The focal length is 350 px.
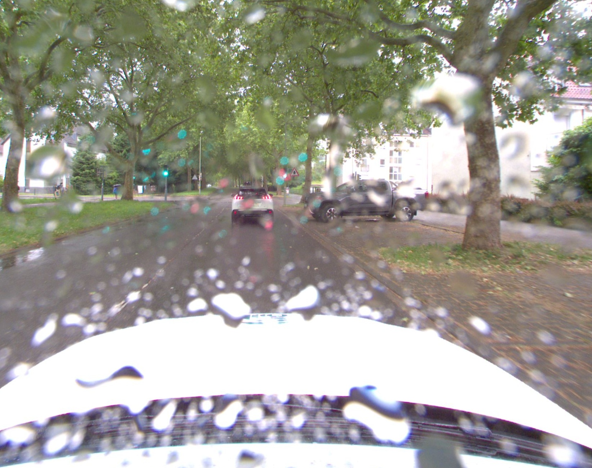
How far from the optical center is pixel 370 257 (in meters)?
7.77

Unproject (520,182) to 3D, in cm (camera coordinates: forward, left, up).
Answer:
(2400, -1409, 338)

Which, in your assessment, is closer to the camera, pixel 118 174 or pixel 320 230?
pixel 320 230

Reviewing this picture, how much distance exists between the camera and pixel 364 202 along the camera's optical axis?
15161mm

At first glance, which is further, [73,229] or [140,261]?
[73,229]

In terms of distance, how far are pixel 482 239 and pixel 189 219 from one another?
11.5m

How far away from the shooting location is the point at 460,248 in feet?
25.1

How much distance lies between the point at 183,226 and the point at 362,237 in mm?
6577

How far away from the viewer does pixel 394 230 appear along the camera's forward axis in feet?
40.5

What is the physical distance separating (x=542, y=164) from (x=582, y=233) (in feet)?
29.9

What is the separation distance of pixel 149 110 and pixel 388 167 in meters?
37.5

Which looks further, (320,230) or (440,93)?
(440,93)

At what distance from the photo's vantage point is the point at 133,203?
76.5ft

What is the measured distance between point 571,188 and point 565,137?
3525 millimetres

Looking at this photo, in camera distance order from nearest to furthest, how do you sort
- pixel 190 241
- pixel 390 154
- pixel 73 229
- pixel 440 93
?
pixel 190 241 < pixel 73 229 < pixel 440 93 < pixel 390 154

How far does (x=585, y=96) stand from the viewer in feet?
73.7

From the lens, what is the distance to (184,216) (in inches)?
660

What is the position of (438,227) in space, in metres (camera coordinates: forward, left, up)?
(13.28, -4.97, 0.31)

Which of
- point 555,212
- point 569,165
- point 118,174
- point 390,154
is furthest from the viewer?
point 390,154

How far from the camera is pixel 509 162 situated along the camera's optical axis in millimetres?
24586

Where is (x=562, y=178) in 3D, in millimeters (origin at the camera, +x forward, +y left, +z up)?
(17897, -12336, 2713)

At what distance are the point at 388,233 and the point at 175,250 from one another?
6.85 metres

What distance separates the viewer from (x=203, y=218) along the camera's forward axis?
16077 mm
